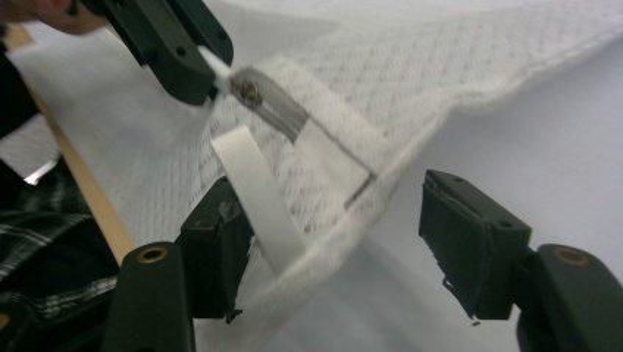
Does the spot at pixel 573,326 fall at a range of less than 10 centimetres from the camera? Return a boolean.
true
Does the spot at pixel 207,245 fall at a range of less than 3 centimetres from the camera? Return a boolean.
false
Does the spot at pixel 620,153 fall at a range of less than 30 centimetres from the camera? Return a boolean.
true
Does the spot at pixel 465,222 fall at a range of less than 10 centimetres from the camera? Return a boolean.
true
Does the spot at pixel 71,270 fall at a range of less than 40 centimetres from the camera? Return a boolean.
true
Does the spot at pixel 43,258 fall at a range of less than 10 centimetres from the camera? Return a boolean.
false
